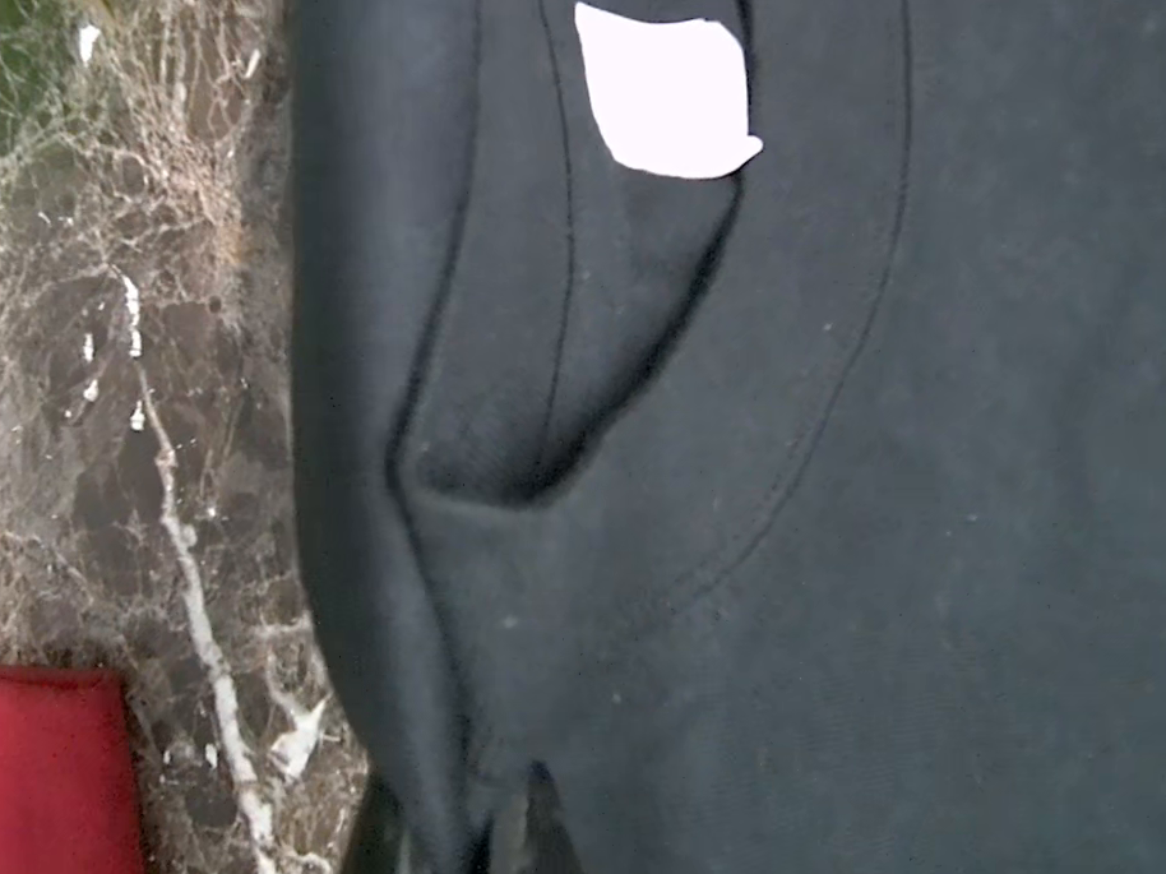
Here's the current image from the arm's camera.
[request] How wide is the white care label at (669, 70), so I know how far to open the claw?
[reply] ~28 mm.
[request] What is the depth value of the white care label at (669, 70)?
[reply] ~155 mm.
